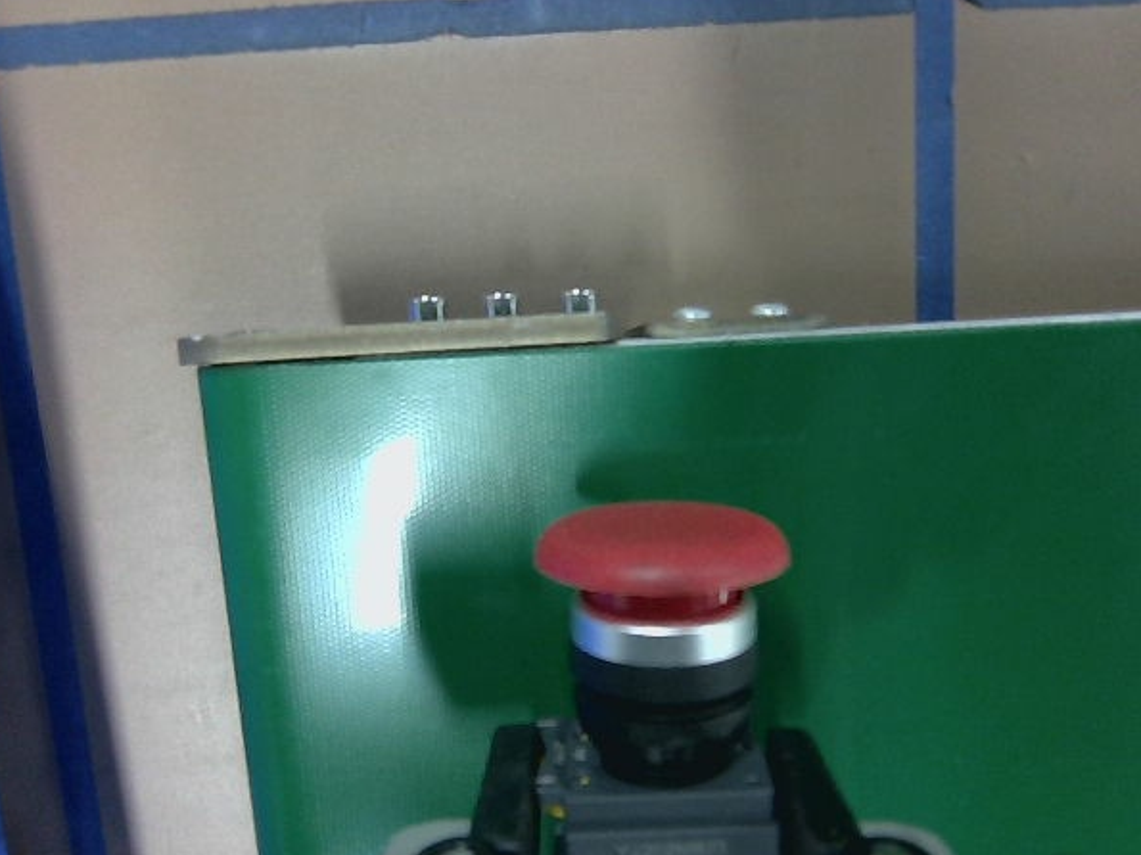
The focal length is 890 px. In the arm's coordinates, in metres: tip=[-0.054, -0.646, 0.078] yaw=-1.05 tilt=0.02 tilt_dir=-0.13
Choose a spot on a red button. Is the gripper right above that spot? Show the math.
Red button: at (635, 547)
Going straight down, the gripper lands at: (664, 778)
Error right in the picture ≈ -0.005 m
Error up in the picture ≈ 0.046 m
Picture right, in the arm's axes = (cos(yaw), sin(yaw)) = (cos(-1.05), sin(-1.05)) = (0.498, -0.867)
Picture up, in the arm's axes = (-sin(yaw), cos(yaw)) = (0.867, 0.498)
Move = error right × picture right + error up × picture up = -0.005 × (0.498, -0.867) + 0.046 × (0.867, 0.498) = (0.037, 0.027) m
Goal = tip + move = (-0.054, -0.646) + (0.037, 0.027) = (-0.017, -0.619) m
Distance to move = √(0.037² + 0.027²) = 0.046 m
Lined up (within 0.02 m)? 0.046 ≥ 0.02, so no
